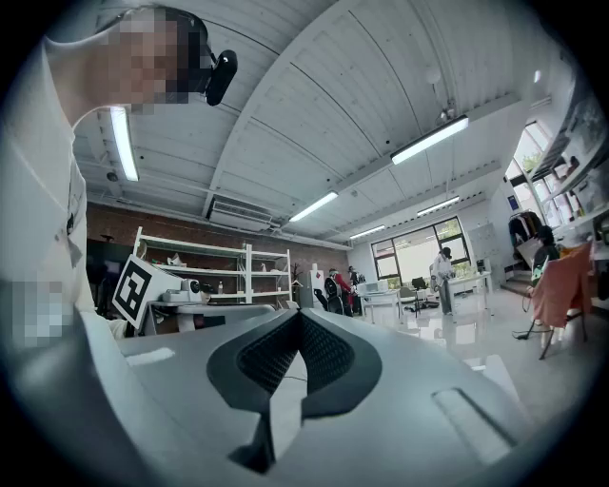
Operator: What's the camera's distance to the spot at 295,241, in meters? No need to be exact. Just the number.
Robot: 4.36
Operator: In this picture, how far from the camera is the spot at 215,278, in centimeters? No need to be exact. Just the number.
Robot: 272
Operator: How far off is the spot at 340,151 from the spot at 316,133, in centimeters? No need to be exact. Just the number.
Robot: 48
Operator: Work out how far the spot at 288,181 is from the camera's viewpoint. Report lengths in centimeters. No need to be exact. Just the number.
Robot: 242
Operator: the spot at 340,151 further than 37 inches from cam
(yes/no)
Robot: Yes
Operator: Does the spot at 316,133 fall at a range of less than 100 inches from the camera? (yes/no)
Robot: Yes
